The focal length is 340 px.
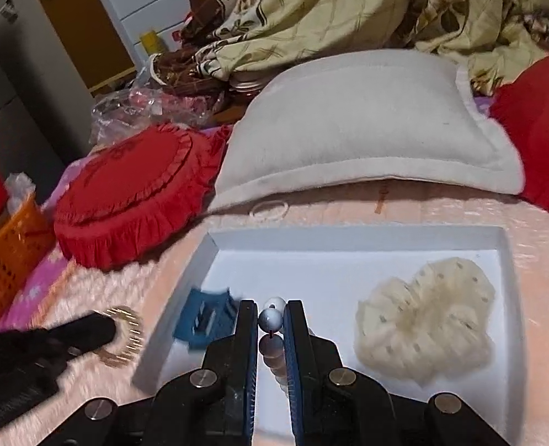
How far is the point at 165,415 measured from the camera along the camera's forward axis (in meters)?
0.065

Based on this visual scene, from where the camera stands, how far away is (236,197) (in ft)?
1.448

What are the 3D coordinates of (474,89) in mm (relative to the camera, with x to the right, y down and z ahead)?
(423, -280, 587)

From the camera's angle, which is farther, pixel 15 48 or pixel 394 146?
pixel 15 48

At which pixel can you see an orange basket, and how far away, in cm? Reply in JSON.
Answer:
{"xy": [0, 258], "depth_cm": 50.6}

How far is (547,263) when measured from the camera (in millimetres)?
255

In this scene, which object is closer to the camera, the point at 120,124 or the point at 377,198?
the point at 377,198

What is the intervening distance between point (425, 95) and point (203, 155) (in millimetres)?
324

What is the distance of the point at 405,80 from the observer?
382 mm

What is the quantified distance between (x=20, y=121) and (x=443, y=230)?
159.3 centimetres

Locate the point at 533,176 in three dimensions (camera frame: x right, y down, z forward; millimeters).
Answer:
(304, -55, 311)

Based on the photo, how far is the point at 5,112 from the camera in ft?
3.487

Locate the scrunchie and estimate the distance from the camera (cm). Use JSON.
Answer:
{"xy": [427, 319], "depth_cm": 23.4}

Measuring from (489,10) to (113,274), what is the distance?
0.975 meters

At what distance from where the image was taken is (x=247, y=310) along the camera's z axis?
11.5 centimetres

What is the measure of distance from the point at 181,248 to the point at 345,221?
0.212m

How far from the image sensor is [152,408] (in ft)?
0.221

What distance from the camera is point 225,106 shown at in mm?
884

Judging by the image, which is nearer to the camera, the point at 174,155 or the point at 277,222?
the point at 277,222

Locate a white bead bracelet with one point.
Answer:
(271, 319)
